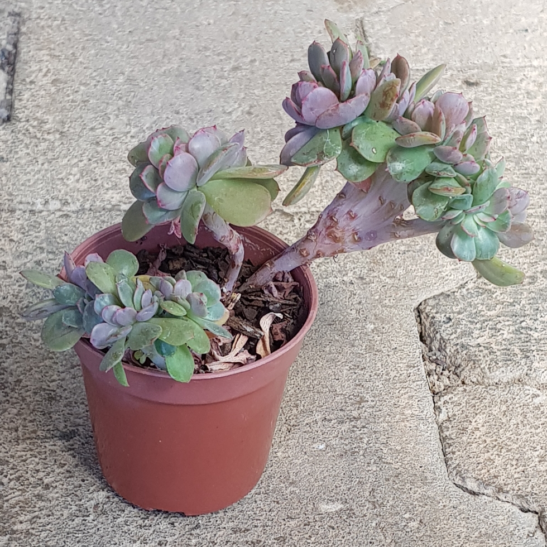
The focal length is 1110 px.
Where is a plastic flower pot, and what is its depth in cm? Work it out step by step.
Position in the image: (190, 416)
Opposite edges: (166, 510), (241, 229)
Apparent span = √((241 - 166)² + (510 - 229)²) = 291 px
Real span ≈ 14.0 cm
Depth = focal length × real span / apparent span = 1110 × 14.0 / 291 = 53.4 cm
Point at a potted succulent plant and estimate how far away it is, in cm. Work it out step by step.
Position in the image: (241, 192)
Opposite edges: (92, 423), (460, 95)
Apparent span = √((460 - 92)² + (423 - 95)²) = 493 px
Real span ≈ 21.1 cm
Depth = focal length × real span / apparent span = 1110 × 21.1 / 493 = 47.5 cm
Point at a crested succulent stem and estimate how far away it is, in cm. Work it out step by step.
Position in the image: (349, 227)
Opposite edges: (240, 287), (408, 202)
Apparent span = √((408 - 240)² + (287 - 202)²) = 188 px
Real span ≈ 8.6 cm
Depth = focal length × real span / apparent span = 1110 × 8.6 / 188 = 50.8 cm
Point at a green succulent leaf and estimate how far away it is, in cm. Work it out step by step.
Position in the image: (252, 172)
Opposite edges: (212, 175), (287, 168)
Apparent span = √((287 - 212)² + (175 - 168)²) = 75 px
Real span ≈ 3.1 cm
Depth = focal length × real span / apparent span = 1110 × 3.1 / 75 = 45.9 cm
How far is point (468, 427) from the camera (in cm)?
62.9
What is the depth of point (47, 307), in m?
0.490
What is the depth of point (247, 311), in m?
0.544
